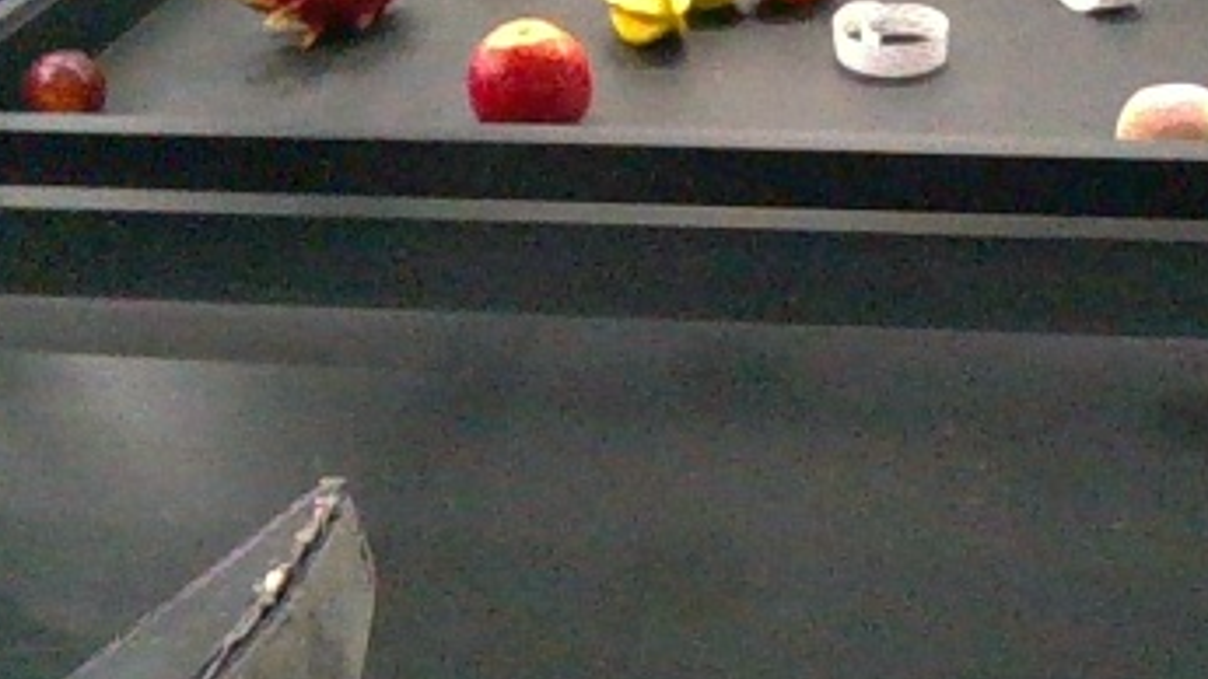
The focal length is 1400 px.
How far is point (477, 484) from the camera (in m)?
0.73
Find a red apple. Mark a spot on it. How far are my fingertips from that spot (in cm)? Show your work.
Where the fingertips would meet: at (901, 515), depth ≈ 10.0 cm
Red apple: at (530, 64), depth ≈ 103.4 cm
Ahead = object depth - fingertip depth = 103.4 - 10.0 = 93.4 cm
Right of the fingertips ≈ -20.2 cm
Down from the fingertips ≈ -12.4 cm
Straight-line distance = √(ahead² + right² + down²) = √(93.4² + (-20.2)² + (-12.4)²) = 96.4 cm
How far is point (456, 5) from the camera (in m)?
1.28
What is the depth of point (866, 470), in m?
0.74
